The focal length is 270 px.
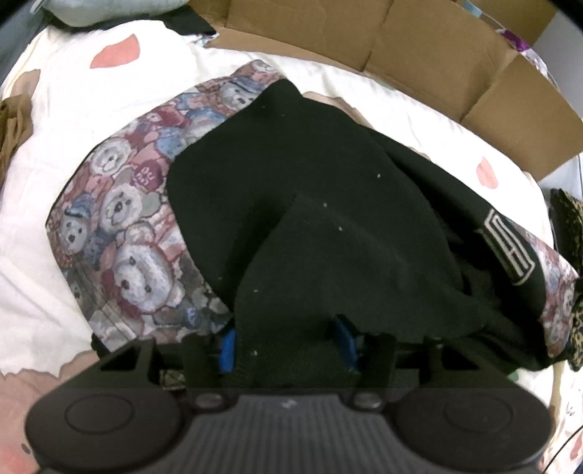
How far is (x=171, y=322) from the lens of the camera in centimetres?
15.6

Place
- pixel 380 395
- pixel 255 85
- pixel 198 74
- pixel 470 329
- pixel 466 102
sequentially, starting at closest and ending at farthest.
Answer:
pixel 380 395 → pixel 470 329 → pixel 255 85 → pixel 198 74 → pixel 466 102

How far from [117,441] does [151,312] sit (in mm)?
124

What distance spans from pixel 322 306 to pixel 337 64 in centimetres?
45.1

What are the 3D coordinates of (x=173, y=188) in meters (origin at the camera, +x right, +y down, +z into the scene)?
(-0.086, -0.046, 0.178)

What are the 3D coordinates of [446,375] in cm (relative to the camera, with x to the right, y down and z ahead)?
(4.9, 3.9, 7.0)

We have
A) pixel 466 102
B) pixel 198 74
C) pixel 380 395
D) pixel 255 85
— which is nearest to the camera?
pixel 380 395

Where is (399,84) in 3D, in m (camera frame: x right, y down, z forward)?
(0.200, -0.312, 0.406)

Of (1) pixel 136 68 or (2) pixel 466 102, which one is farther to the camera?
(2) pixel 466 102

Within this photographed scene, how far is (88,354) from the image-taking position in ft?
0.554

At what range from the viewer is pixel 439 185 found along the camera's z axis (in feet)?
0.710

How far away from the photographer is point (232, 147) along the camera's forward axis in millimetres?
203

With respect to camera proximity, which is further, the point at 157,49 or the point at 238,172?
the point at 157,49

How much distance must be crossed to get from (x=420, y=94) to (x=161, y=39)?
459 mm

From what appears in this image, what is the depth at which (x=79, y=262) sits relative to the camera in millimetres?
156

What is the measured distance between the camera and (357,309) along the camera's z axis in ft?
0.533

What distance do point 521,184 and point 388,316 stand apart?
50.5 cm

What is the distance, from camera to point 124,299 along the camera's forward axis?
0.153 metres

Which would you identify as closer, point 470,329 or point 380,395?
point 380,395

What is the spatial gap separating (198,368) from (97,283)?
13.1 cm

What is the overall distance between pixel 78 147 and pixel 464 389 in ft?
1.180

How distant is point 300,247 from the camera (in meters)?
0.176

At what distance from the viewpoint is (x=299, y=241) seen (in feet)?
0.580
